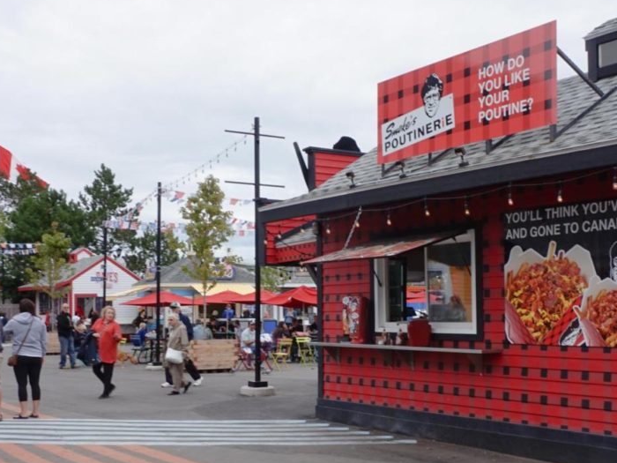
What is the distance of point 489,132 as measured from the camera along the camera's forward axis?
9415 mm

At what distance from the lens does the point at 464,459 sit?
9095 millimetres

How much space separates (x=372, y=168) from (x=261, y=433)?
427 cm

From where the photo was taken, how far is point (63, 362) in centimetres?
2450

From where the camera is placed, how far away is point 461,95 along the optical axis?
392 inches

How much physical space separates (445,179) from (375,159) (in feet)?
13.0

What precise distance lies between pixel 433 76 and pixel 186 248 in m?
23.2

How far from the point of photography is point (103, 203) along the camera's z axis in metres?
73.8

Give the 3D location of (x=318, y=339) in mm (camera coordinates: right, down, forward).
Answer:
(164, 1701, 13264)

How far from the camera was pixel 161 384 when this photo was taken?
62.1 feet

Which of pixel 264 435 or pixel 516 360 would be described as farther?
pixel 264 435

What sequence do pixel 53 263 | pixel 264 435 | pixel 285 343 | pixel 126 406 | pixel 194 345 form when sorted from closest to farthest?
pixel 264 435 → pixel 126 406 → pixel 194 345 → pixel 285 343 → pixel 53 263

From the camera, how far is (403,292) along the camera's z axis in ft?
36.7

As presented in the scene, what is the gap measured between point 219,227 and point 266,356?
734cm

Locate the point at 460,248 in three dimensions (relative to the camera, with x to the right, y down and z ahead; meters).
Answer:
(1.87, 0.20, 10.23)

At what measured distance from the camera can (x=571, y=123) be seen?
928 cm

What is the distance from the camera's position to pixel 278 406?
14395 millimetres

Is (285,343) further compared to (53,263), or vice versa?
(53,263)

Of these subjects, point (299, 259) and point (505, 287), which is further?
point (299, 259)

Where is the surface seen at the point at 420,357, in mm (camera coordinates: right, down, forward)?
(1442, 1629, 10749)

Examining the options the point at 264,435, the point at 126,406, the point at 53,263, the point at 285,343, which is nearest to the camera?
the point at 264,435

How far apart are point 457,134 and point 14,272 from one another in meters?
57.3

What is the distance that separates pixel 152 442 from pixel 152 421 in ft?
6.99
